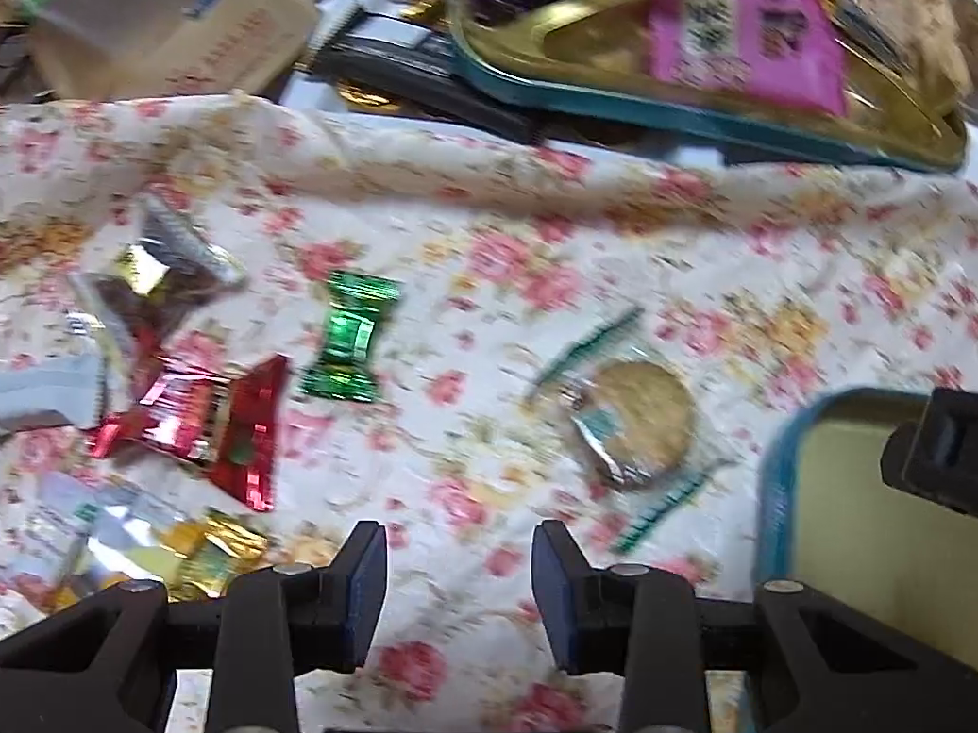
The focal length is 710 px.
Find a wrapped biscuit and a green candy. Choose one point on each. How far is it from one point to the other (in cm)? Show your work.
Wrapped biscuit: pixel (630, 424), depth ~ 26.9 cm
Green candy: pixel (351, 337), depth ~ 29.4 cm
Gap across the image ~ 11.7 cm
Depth gap = 29.4 - 26.9 = 2.5 cm
Total distance = sqrt(gap across the image**2 + depth gap**2) = sqrt(11.7**2 + 2.5**2) = 12.0 cm
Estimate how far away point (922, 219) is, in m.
0.305
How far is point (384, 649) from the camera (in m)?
0.257
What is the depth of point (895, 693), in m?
0.060
